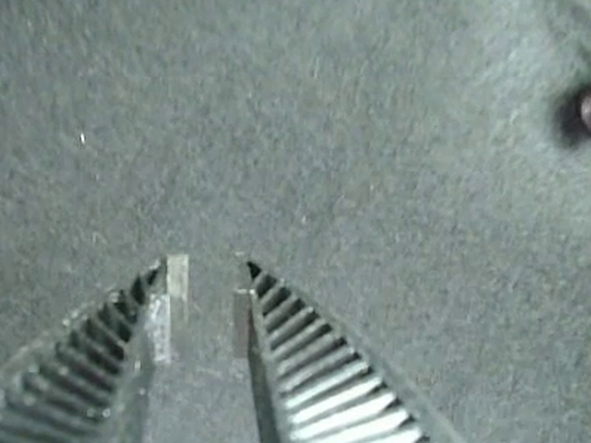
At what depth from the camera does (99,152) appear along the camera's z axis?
0.168 m

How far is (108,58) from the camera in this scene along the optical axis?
16.4 centimetres

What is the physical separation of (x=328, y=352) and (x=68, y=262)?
9.8cm

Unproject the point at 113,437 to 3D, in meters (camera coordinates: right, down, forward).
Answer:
(-0.024, 0.028, 0.089)

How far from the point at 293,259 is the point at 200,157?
0.037 metres

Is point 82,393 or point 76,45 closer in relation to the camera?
point 82,393

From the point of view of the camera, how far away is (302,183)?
0.587 feet

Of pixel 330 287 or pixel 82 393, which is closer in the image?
pixel 82 393

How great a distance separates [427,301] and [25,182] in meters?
0.113

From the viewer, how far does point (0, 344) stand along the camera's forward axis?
0.573ft

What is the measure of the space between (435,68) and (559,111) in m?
0.037

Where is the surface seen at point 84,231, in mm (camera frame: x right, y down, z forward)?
(-55, 3, 172)

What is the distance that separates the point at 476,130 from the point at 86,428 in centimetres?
13.2

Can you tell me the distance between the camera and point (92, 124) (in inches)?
6.55

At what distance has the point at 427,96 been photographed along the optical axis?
0.589 ft

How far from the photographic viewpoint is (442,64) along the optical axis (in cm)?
17.8

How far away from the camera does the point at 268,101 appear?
0.173 m

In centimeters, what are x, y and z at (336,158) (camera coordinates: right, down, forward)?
(1.1, -1.7, 17.9)

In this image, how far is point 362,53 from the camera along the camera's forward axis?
17.4 cm

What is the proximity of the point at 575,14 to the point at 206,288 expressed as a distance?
0.398 feet

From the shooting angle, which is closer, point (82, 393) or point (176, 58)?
point (82, 393)
